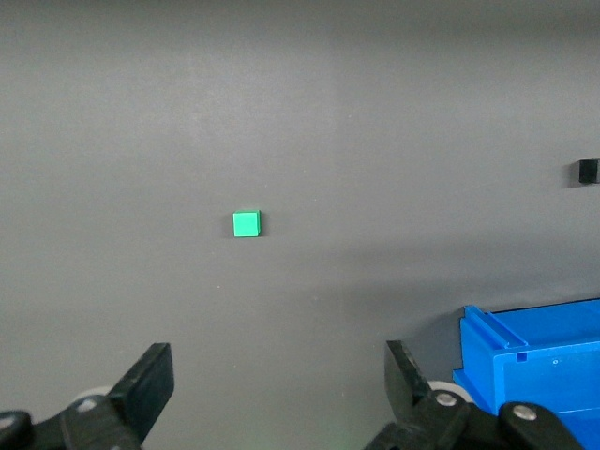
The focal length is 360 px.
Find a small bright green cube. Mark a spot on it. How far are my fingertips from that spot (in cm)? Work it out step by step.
Where the fingertips would meet: at (280, 366), depth ≈ 16.4 cm
Small bright green cube: at (247, 220), depth ≈ 54.1 cm
Ahead = object depth − fingertip depth = 54.1 − 16.4 = 37.7 cm
Right of the fingertips ≈ -7.3 cm
Down from the fingertips ≈ -7.5 cm
Total distance = √(ahead² + right² + down²) = √(37.7² + (-7.3)² + (-7.5)²) = 39.1 cm
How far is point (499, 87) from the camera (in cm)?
53.4
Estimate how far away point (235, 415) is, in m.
0.64
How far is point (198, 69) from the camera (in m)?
0.53
